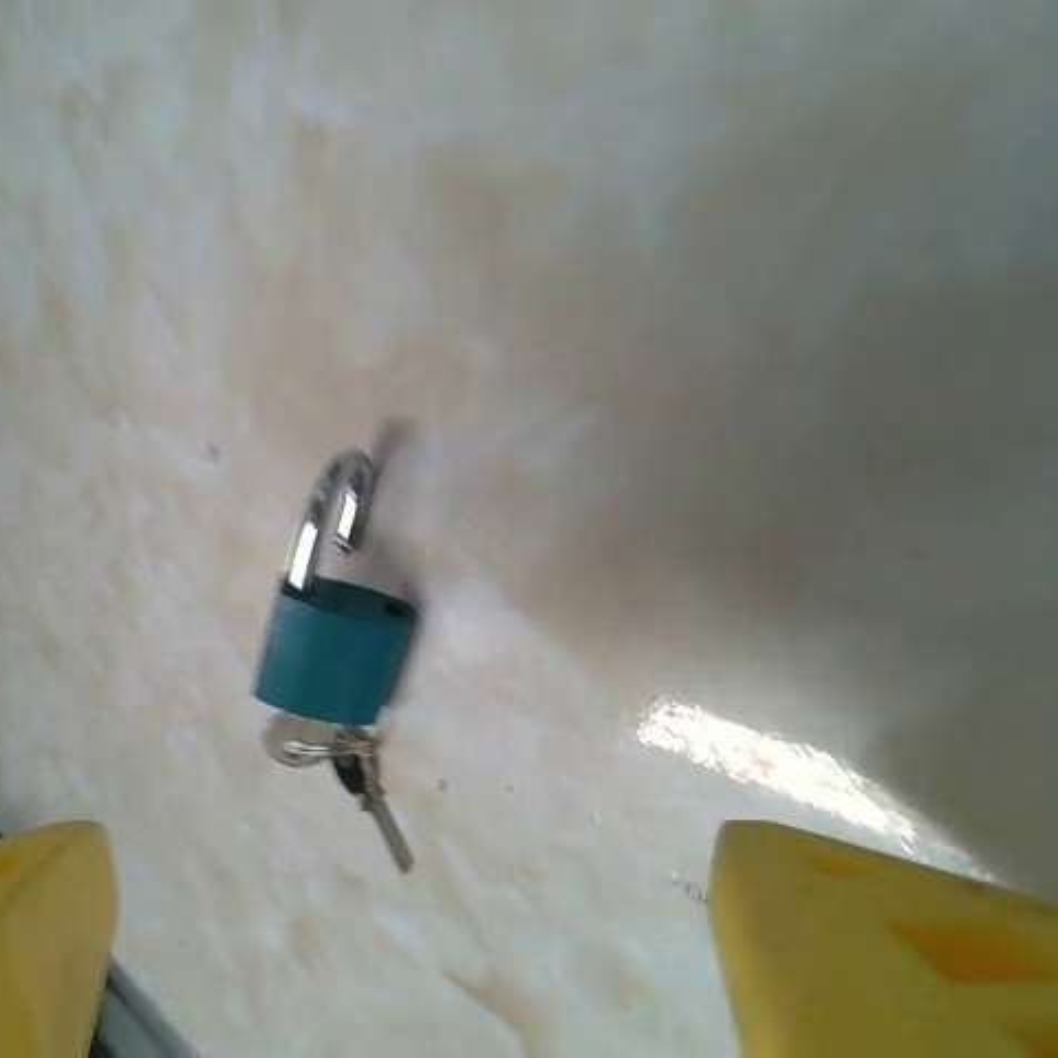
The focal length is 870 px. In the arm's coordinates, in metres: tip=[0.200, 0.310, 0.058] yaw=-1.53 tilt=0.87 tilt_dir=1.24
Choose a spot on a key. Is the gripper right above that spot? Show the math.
Key: at (355, 765)
Spot straight below the gripper: (653, 747)
Gap right in the image ≈ -0.062 m
Gap up in the image ≈ -0.021 m
Image right, in the arm's axes = (cos(yaw), sin(yaw)) = (cos(-1.53), sin(-1.53)) = (0.041, -0.999)
Image up, in the arm's axes = (-sin(yaw), cos(yaw)) = (0.999, 0.041)
Move = gap right × image right + gap up × image up = -0.062 × (0.041, -0.999) + (-0.021) × (0.999, 0.041) = (-0.024, 0.061) m
Target = tip + move = (0.200, 0.310) + (-0.024, 0.061) = (0.176, 0.371) m
Distance to move = √((-0.024)² + 0.061²) = 0.066 m
Lined up (within 0.02 m)? 0.066 ≥ 0.02, so no
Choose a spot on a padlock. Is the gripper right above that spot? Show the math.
Padlock: at (336, 633)
Spot straight below the gripper: (653, 747)
Gap right in the image ≈ -0.052 m
Gap up in the image ≈ 0.010 m
Image right, in the arm's axes = (cos(yaw), sin(yaw)) = (cos(-1.53), sin(-1.53)) = (0.041, -0.999)
Image up, in the arm's axes = (-sin(yaw), cos(yaw)) = (0.999, 0.041)
Move = gap right × image right + gap up × image up = -0.052 × (0.041, -0.999) + 0.010 × (0.999, 0.041) = (0.008, 0.052) m
Target = tip + move = (0.200, 0.310) + (0.008, 0.052) = (0.208, 0.362) m
Distance to move = √(0.008² + 0.052²) = 0.053 m
Lined up (within 0.02 m)? 0.053 ≥ 0.02, so no
